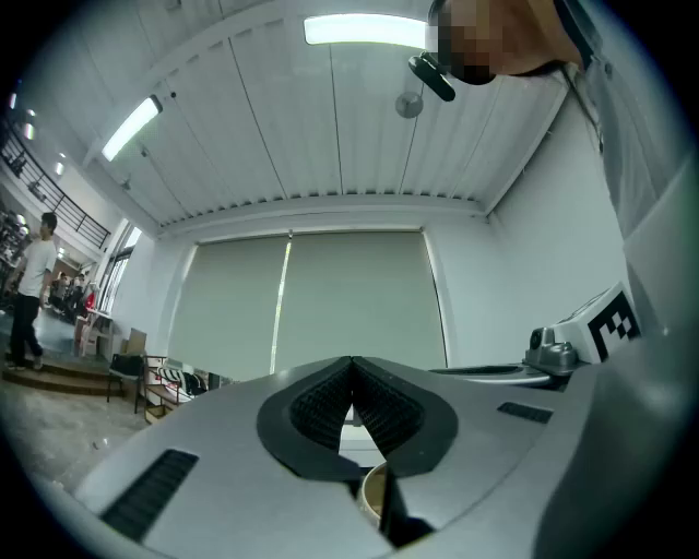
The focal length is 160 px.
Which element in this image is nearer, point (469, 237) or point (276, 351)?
point (276, 351)

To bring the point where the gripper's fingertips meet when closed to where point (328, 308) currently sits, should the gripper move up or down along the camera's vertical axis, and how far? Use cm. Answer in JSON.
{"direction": "down", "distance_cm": 29.1}

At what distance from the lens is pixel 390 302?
5.963 feet

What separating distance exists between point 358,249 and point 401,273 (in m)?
0.625

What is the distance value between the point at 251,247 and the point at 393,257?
2.028 m

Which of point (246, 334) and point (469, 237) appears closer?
point (246, 334)

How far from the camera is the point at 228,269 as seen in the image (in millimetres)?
2088

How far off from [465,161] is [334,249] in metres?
2.026

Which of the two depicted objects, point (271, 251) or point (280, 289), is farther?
point (271, 251)

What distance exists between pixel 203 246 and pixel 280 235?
1523 millimetres

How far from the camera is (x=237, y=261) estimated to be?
2134 mm

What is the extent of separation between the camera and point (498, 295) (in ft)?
5.288

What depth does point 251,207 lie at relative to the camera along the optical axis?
212.4 centimetres

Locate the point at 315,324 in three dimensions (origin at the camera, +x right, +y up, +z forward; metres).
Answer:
(-0.362, -0.514, 1.741)

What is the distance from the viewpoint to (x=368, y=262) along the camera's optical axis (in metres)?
2.042

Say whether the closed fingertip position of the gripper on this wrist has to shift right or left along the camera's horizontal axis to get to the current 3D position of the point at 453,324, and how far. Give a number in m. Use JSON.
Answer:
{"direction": "right", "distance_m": 1.105}

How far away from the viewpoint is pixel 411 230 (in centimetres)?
223.3

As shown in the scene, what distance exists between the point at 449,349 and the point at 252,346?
7.180 ft

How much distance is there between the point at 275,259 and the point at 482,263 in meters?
2.731

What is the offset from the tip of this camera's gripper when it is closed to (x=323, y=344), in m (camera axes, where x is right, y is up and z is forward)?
(-0.265, -0.649, 1.541)

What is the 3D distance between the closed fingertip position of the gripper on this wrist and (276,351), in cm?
186.0

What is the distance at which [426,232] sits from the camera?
215.3 cm

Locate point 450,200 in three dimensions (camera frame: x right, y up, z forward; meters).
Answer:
(1.505, 1.143, 2.079)

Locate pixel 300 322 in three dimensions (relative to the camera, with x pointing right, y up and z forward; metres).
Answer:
(-0.525, -0.499, 1.756)

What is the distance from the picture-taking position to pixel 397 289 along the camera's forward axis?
1.880 m
